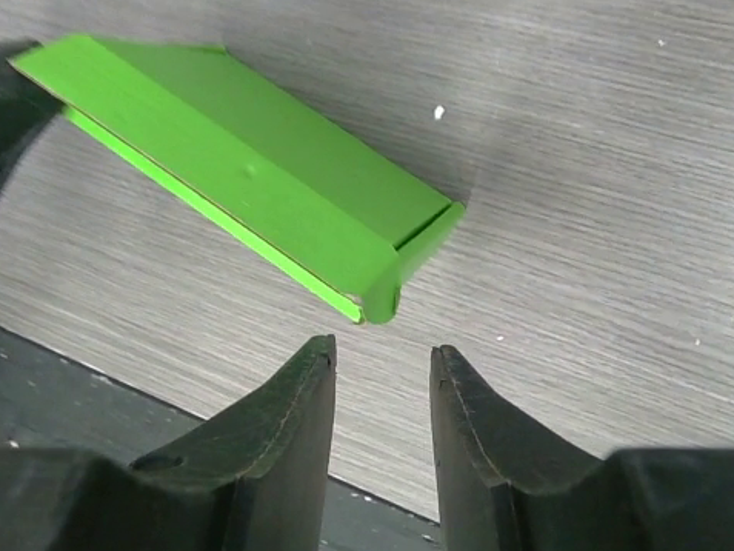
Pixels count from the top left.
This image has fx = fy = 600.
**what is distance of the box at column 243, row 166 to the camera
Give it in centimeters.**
18.4 centimeters

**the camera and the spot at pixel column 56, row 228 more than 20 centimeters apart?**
yes

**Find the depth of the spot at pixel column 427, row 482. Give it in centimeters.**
29.2 centimeters

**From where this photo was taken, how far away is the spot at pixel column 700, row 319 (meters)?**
0.222 meters

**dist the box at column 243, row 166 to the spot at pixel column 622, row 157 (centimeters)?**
13.4 centimeters

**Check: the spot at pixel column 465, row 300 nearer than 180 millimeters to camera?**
no

